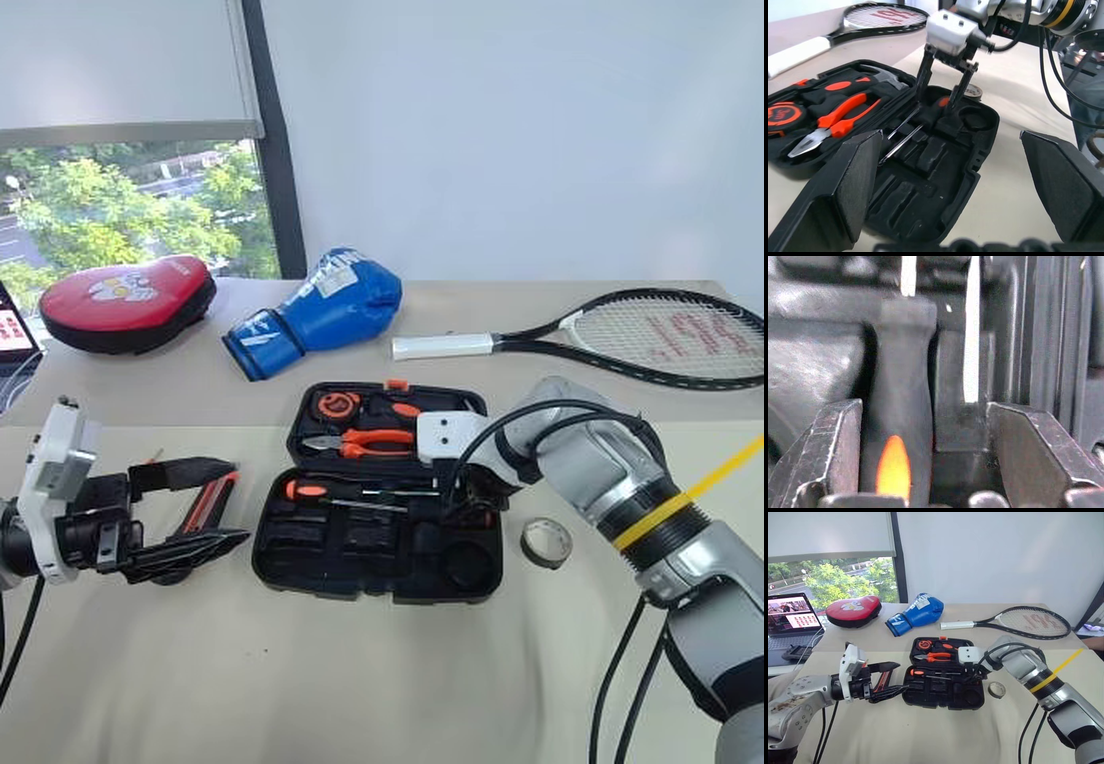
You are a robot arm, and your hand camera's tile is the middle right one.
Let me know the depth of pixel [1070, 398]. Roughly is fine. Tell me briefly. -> The depth is 4 inches.
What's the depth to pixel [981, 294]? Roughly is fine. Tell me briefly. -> Pixel [981, 294] sits about 5 inches away.
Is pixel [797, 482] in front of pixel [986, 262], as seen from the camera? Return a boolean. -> True
